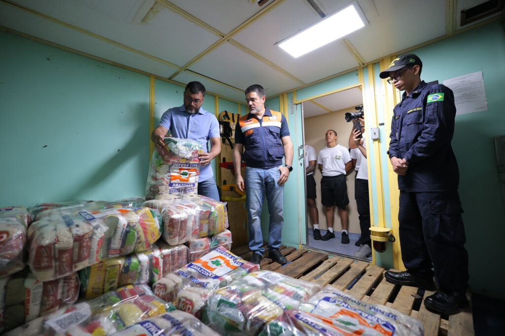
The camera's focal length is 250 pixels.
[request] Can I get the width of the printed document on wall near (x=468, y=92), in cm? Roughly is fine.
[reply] Just about 19 cm.
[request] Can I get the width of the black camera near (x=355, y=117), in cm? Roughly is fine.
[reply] Just about 14 cm.
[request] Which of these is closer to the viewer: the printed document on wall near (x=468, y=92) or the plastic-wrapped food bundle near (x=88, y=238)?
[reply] The plastic-wrapped food bundle is in front.
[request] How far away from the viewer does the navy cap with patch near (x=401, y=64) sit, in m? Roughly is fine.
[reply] I'd say 1.35 m.
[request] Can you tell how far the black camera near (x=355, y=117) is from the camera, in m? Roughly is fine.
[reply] Somewhere near 2.01 m.
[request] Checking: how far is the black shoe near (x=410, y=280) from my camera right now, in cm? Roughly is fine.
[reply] That's 138 cm.
